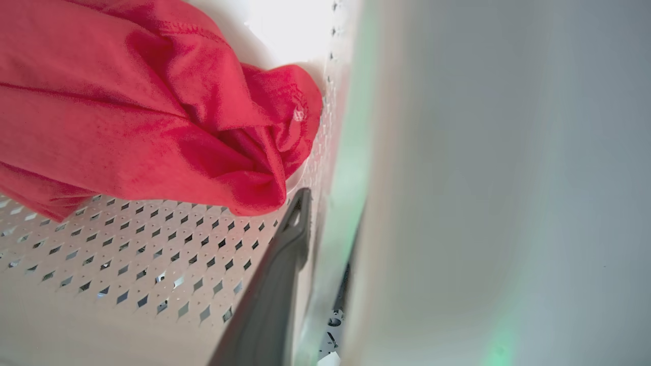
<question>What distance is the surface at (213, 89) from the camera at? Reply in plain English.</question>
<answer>Looks like 0.252 m.</answer>
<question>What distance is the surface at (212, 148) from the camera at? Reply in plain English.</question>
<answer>Looks like 0.239 m.</answer>
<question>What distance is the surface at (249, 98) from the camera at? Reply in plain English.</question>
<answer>Looks like 0.254 m.</answer>
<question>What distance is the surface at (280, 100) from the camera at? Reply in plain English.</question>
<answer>Looks like 0.253 m.</answer>
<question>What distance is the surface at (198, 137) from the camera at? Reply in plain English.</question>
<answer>Looks like 0.241 m.</answer>
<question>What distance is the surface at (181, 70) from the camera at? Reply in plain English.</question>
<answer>Looks like 0.240 m.</answer>
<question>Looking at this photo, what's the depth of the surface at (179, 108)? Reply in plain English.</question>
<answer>It's 0.235 m away.</answer>
